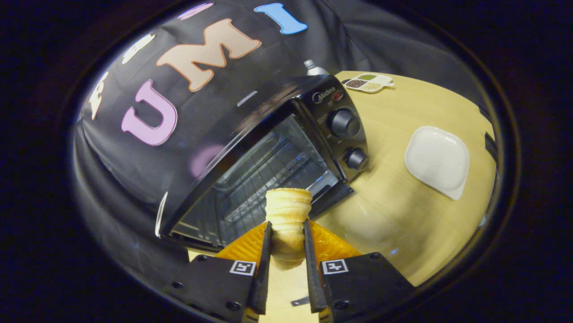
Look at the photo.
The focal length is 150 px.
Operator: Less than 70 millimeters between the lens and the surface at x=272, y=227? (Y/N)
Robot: N
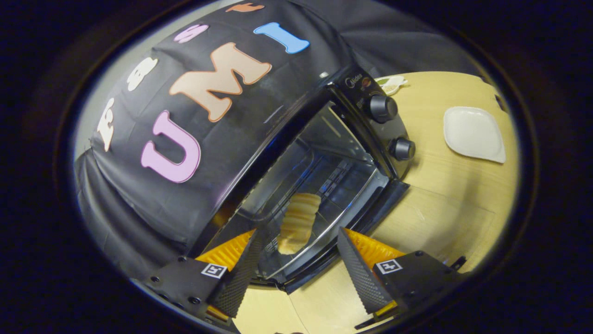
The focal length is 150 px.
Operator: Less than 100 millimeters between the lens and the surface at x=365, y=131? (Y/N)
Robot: N
